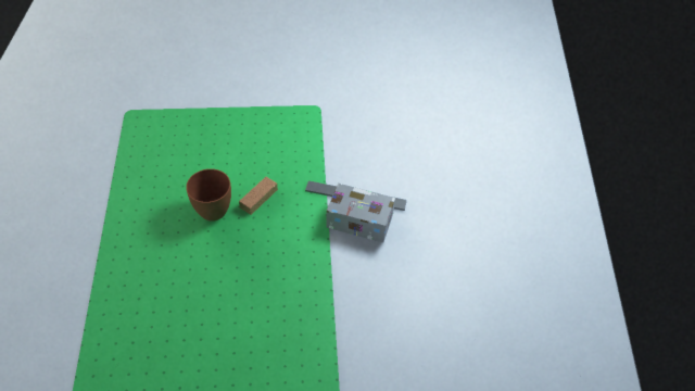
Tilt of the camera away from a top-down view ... 39 degrees
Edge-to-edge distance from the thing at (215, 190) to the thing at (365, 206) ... 0.15 m
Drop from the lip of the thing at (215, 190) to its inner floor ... 0.06 m
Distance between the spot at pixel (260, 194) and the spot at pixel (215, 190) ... 0.07 m
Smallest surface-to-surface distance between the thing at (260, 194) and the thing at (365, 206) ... 0.10 m
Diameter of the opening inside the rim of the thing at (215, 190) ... 0.06 m
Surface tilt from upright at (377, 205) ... 90 degrees
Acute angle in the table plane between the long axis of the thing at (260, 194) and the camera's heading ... 34 degrees
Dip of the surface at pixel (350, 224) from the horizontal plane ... 90 degrees
